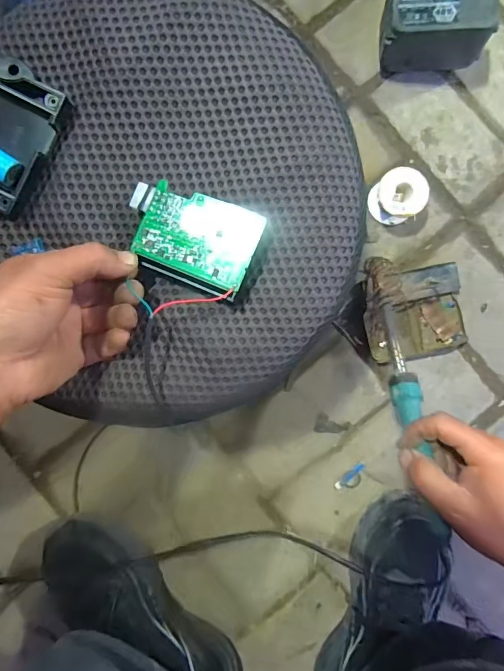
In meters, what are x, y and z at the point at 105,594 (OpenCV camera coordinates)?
(-0.151, 0.264, 0.468)

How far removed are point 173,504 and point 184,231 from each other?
374 millimetres

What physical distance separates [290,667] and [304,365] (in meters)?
0.354

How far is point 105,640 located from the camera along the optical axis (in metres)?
0.402

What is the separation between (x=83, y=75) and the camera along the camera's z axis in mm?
274

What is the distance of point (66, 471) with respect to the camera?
0.530m

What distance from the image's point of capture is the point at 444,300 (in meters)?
0.490

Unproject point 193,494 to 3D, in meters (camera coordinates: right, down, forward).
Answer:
(-0.070, 0.187, 0.527)

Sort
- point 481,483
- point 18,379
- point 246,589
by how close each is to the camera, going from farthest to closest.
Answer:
point 246,589 → point 481,483 → point 18,379

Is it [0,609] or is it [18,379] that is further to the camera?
[0,609]

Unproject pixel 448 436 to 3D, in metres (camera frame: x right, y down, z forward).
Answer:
(0.151, 0.075, 0.331)

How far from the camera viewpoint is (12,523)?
553 millimetres

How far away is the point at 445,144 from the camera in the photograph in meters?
0.483

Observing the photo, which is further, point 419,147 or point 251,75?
point 419,147

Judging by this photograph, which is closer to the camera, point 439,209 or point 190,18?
point 190,18

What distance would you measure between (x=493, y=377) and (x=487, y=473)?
23.4cm

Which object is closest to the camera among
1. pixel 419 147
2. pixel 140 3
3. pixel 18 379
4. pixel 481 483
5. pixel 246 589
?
pixel 18 379

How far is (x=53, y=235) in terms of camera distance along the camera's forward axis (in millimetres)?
292

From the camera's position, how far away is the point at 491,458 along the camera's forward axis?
0.317 m

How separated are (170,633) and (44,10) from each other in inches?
22.56

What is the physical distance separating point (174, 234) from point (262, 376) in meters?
0.114

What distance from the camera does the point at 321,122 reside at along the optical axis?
0.273 meters

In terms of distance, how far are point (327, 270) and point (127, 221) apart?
14.5cm
